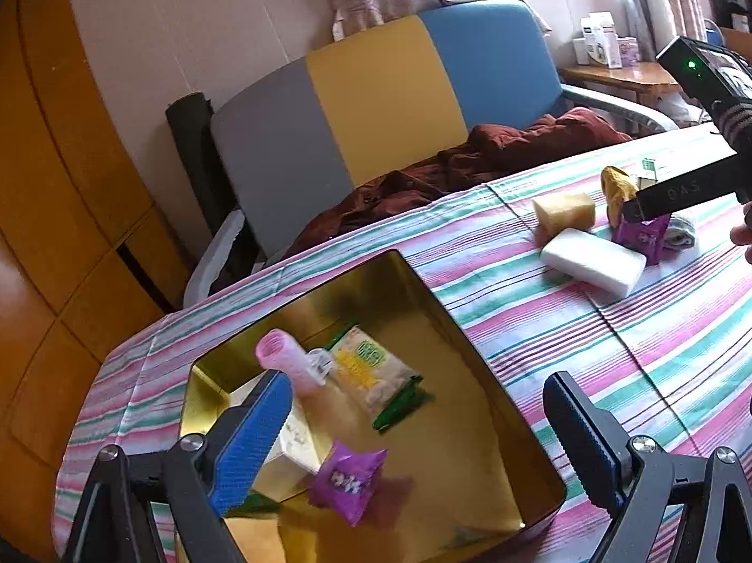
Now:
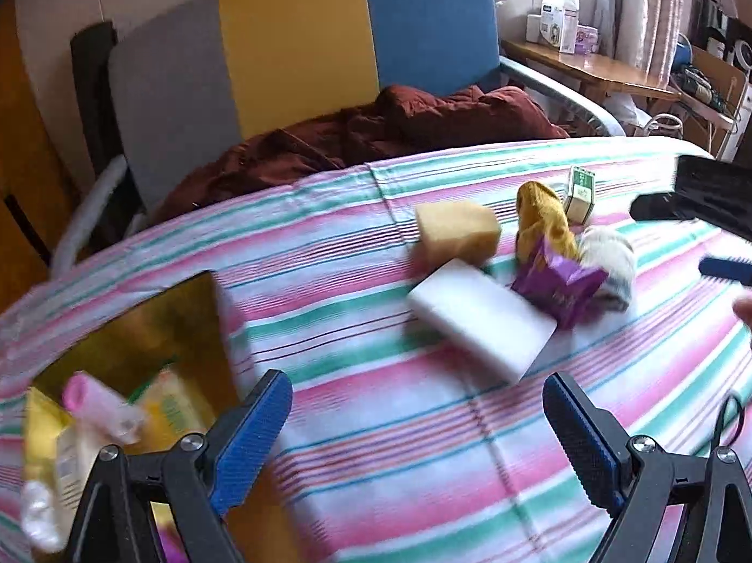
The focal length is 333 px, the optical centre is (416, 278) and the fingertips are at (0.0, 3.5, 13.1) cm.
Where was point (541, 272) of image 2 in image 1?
[628, 223]
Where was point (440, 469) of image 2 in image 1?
[584, 357]
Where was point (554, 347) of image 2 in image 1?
[648, 275]
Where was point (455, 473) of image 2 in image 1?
[596, 358]
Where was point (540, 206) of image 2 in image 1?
[617, 181]
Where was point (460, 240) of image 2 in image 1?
[568, 212]
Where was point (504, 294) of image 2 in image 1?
[607, 243]
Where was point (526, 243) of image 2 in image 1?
[614, 209]
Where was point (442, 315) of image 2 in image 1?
[568, 261]
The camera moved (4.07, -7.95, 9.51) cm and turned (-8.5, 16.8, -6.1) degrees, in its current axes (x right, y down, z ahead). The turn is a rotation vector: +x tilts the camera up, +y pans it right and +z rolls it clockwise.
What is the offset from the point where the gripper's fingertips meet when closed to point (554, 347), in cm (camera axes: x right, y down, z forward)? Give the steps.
In image 1: (648, 275)
Lens distortion: large, but it has little effect on this depth
Corrected for the turn = (648, 275) rotated by (8.5, -16.8, 6.1) degrees = (527, 246)
Disparity in y = 246 - 347 = -101 px
Pixels from centre = 246 - 278 = -32 px
Depth = (focal length * move down - pixels from centre * move ahead) / disparity = (333 * (-7.95) - (-32) * 9.51) / (-101) = (-2647.35 - (-304.32)) / (-101) = -2343.03 / (-101) = 23.2 cm
Right of the camera: about 10.5 cm
Down from the camera: about 5.2 cm
From the fingertips = (right, down, depth) - fingertips = (10.5, 5.2, 23.2) - (0.0, 3.5, 13.1) = (10.5, 1.7, 10.1) cm
Between the fingers? no
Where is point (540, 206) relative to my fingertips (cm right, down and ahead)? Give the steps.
In image 1: (617, 181)
Lens distortion: too large to triangulate
Estimated depth: about 24.8 cm
Right of the camera: about 9.9 cm
Down from the camera: about -5.8 cm
From the fingertips = (right, down, depth) - fingertips = (9.9, -5.8, 24.8) - (0.0, 3.5, 13.1) = (9.9, -9.3, 11.7) cm
Between the fingers? no
